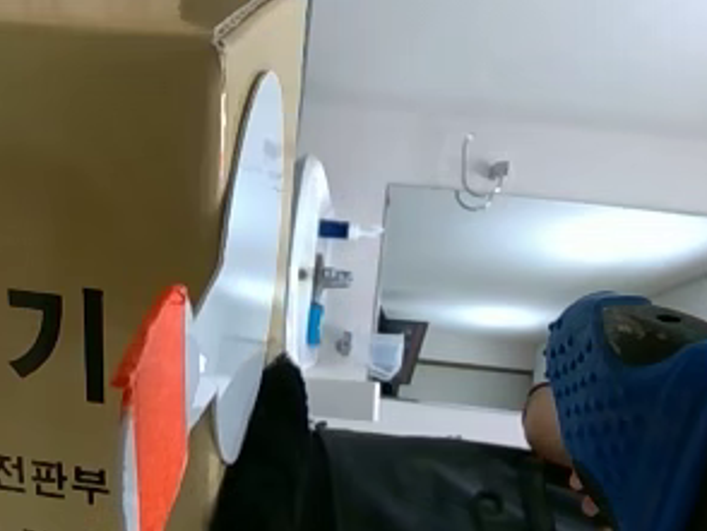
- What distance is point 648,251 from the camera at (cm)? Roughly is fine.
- Roughly 279 cm
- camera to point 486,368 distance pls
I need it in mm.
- Roughly 2999 mm
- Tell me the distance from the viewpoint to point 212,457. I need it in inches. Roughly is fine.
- Roughly 6 in
